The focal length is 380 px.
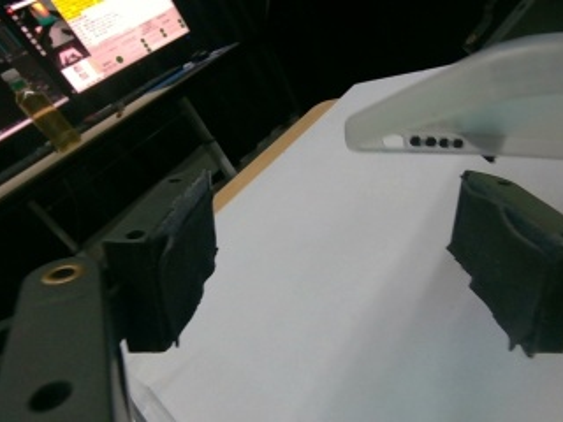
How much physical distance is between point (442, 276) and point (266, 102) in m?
2.318

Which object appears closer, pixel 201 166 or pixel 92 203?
pixel 92 203

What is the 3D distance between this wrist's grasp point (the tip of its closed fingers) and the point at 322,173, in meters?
0.333

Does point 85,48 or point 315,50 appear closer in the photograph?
point 315,50

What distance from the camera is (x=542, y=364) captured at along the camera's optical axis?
6.76 inches

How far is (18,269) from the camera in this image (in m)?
1.411

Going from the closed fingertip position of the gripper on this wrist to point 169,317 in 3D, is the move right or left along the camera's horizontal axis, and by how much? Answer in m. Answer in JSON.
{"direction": "left", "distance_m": 0.041}

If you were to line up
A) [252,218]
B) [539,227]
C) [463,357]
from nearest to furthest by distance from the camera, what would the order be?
[539,227] → [463,357] → [252,218]

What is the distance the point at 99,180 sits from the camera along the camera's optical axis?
5.402 feet

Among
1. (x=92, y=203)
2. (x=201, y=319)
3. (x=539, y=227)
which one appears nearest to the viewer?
(x=539, y=227)

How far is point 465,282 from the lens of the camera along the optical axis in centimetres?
23.0

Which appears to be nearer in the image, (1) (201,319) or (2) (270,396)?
(2) (270,396)

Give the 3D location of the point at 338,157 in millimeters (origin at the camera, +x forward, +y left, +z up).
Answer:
(454, -69, 64)

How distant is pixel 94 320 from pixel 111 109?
1.488 m

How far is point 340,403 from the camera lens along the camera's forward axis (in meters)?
0.208

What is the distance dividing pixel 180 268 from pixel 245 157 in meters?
2.318

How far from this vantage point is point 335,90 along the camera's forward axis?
1.382 metres

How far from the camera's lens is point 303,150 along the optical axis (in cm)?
51.9

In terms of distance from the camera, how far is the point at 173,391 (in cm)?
27.9

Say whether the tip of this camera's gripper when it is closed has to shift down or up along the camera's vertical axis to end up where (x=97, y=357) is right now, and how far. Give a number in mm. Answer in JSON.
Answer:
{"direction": "down", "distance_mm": 19}

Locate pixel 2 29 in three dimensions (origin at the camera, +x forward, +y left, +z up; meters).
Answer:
(1.326, 0.918, 0.603)

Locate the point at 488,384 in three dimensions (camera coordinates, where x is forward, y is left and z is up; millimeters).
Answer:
(177, -101, -84)

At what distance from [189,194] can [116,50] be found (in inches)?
66.55

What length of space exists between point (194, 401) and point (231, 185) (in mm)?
368

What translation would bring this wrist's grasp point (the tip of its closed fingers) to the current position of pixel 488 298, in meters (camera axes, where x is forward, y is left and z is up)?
(-0.019, -0.033, -0.020)

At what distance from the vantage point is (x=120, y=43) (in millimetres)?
1542

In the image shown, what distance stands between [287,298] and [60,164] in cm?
92.2
